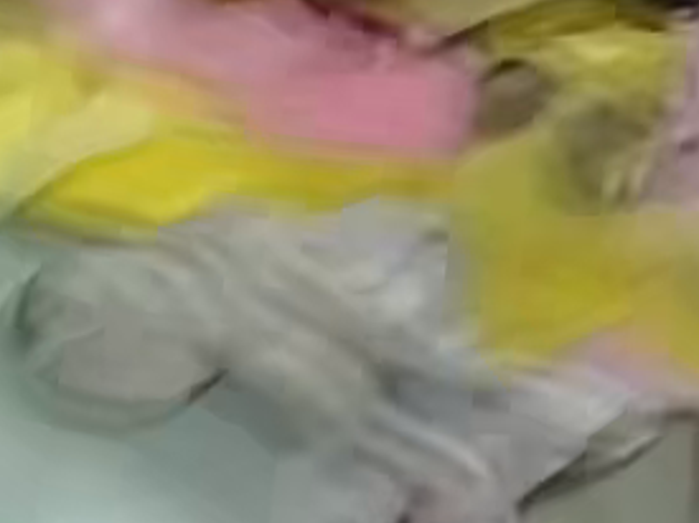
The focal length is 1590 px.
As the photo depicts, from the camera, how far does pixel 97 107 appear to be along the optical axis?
1.656ft

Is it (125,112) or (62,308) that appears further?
(125,112)

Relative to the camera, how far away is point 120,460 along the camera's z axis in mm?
418

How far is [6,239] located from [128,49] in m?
0.077

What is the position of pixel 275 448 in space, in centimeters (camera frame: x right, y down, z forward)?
(-1.9, 4.9, 41.6)

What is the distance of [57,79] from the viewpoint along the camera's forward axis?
0.513m

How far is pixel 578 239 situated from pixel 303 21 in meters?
0.112

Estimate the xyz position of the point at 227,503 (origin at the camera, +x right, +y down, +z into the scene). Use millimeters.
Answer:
(-31, 62, 406)

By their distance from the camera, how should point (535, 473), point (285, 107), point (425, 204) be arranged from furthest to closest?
point (285, 107) → point (425, 204) → point (535, 473)

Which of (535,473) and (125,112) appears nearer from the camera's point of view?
(535,473)

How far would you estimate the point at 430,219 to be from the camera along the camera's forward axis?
462 millimetres

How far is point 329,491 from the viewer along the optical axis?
40.7cm

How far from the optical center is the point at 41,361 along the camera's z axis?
43.7 centimetres

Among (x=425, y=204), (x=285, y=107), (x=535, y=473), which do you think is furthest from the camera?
(x=285, y=107)

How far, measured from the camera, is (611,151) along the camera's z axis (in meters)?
0.504

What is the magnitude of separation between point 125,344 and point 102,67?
0.119 meters

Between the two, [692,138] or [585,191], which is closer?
[585,191]

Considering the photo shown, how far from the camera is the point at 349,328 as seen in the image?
1.320 feet

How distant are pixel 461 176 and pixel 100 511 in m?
0.154

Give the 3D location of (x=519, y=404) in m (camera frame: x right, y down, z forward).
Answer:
(0.043, 0.037, 0.410)

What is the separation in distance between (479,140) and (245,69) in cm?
7.8

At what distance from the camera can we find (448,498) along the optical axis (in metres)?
0.388
